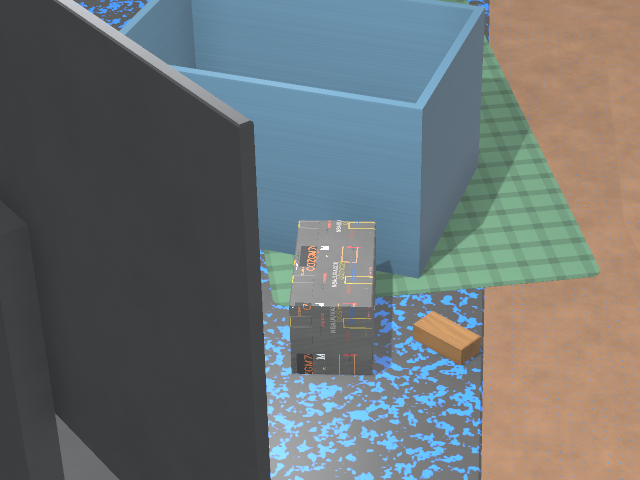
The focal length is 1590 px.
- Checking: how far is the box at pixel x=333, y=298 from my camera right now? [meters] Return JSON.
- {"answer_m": 1.25}
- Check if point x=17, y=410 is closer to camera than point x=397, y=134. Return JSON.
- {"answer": true}
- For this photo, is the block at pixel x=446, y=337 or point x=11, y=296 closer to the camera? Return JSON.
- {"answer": "point x=11, y=296"}
